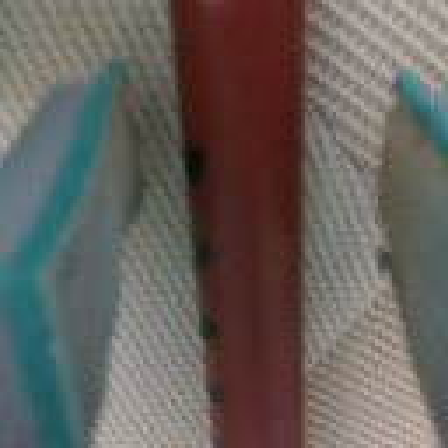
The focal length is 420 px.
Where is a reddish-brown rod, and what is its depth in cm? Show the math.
Position in the image: (243, 211)
Edge pixels: (194, 224), (299, 224)
Span in pixels = 299 - 194 = 105 px
Actual span: about 2.0 cm
Depth = focal length * actual span / span in pixels = 420 * 2.0 / 105 = 8.0 cm
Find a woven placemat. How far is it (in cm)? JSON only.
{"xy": [351, 264], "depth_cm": 10.6}
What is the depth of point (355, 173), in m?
0.098
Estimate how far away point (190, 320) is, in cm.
11.5
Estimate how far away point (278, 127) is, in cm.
7.2
